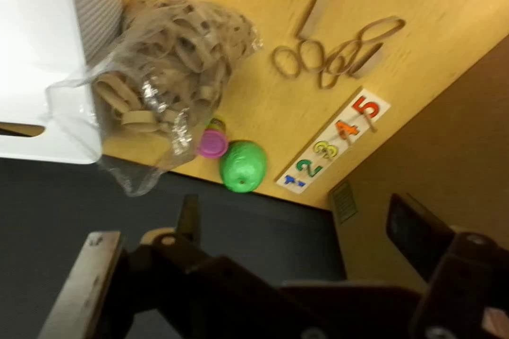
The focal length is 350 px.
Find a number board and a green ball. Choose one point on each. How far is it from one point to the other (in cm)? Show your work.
Number board: pixel (334, 141), depth ≈ 54.0 cm
Green ball: pixel (242, 166), depth ≈ 52.1 cm
Offset across the image ≈ 14.9 cm
Depth offset = 54.0 − 52.1 = 1.9 cm
Distance = √(offset across the image² + depth offset²) = √(14.9² + 1.9²) = 15.0 cm
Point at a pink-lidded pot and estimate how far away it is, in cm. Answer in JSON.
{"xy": [212, 143], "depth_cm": 51.1}
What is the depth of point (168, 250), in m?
0.110
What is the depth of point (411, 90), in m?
0.486
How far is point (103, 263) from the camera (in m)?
0.101
